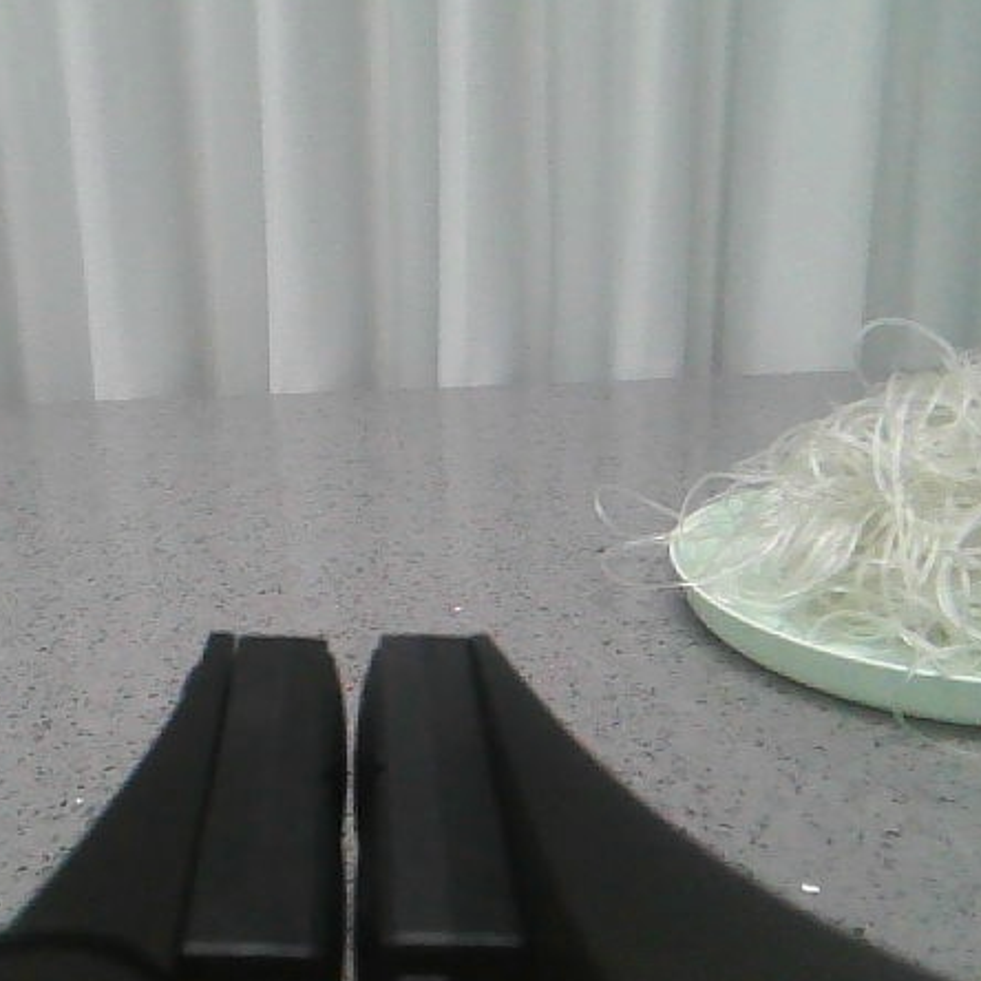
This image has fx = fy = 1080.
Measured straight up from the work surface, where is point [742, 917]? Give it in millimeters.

approx. 129 millimeters

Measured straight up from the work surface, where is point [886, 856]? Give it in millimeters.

approx. 0 millimeters

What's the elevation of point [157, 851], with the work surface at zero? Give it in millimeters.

approx. 128 millimeters

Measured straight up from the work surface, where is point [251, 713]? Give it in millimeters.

approx. 127 millimeters

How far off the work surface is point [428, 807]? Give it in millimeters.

approx. 124 millimeters

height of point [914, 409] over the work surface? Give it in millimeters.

approx. 79 millimeters

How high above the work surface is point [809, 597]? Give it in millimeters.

approx. 23 millimeters

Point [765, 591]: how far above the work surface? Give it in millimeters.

approx. 20 millimeters

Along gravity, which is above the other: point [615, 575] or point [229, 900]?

point [229, 900]

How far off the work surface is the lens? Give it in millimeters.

approx. 176 millimeters

